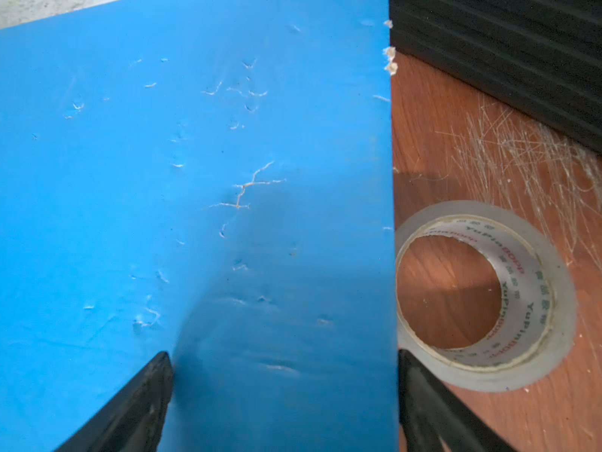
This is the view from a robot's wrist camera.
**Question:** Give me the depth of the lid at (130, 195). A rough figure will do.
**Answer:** The camera is separated from the lid at (130, 195) by 11 cm.

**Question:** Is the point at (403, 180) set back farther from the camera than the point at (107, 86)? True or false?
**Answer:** true

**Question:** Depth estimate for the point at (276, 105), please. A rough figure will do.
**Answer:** Seen from the camera, the point at (276, 105) lies at a depth of 11 cm.

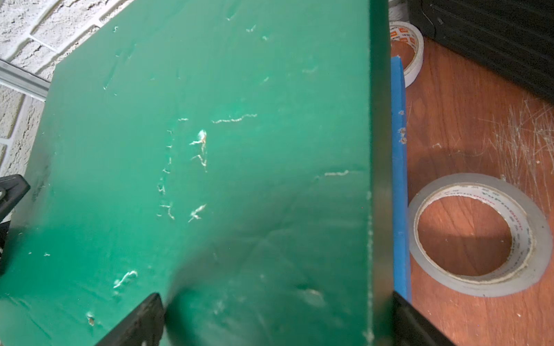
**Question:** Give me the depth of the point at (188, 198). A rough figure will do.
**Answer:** The camera is separated from the point at (188, 198) by 10 cm.

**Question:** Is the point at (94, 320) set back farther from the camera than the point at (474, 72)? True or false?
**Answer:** false

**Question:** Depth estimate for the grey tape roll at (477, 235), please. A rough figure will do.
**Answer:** Seen from the camera, the grey tape roll at (477, 235) lies at a depth of 23 cm.

